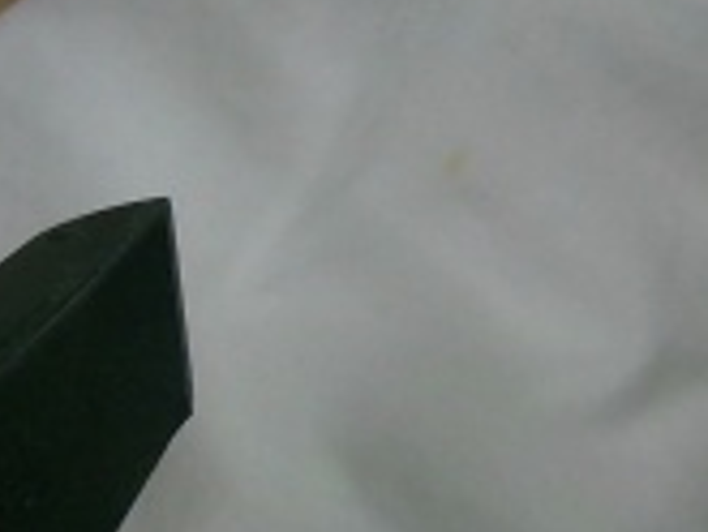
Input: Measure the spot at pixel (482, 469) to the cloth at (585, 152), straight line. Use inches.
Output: I get 2.2 in.
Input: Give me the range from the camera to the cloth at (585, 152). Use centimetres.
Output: I'd estimate 15.5 cm.
